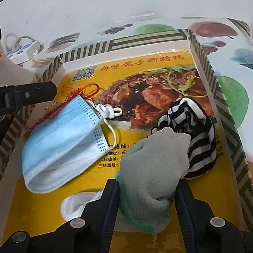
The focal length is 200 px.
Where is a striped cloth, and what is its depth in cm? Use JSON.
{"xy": [198, 131], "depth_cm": 14.0}
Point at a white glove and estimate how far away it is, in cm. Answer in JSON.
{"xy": [153, 167], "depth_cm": 10.6}
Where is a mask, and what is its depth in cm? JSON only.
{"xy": [62, 147], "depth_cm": 15.5}
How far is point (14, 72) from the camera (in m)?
0.228
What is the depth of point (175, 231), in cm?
12.8
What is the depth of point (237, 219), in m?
0.119
